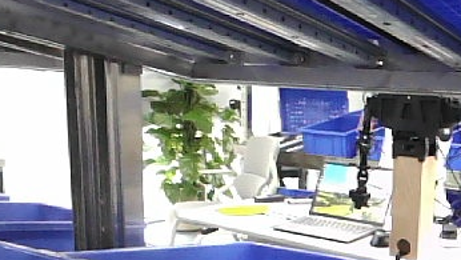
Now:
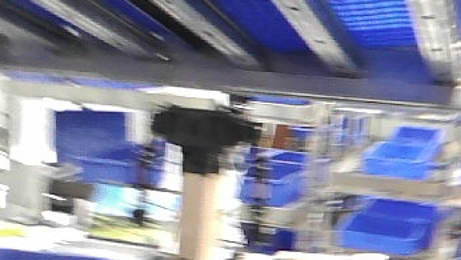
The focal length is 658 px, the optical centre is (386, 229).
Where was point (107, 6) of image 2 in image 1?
[328, 22]
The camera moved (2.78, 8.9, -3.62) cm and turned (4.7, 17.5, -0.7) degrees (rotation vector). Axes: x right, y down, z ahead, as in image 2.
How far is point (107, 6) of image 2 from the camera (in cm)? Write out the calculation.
Same point in image 1: (328, 22)
Lens distortion: small
Without the rotation = (328, 22) rotated by (-4.7, -17.5, 0.7) degrees = (119, 65)
Shift in y = 65 − 6 = 59 px
Pixels from centre = 65 − 229 = -164 px
Depth = (focal length × move down − pixels from centre × move ahead) / shift = (658 × 8.9 − (-164) × (-3.62)) / 59 = (5856.2 − 593.68) / 59 = 5262.52 / 59 = 89.2 cm
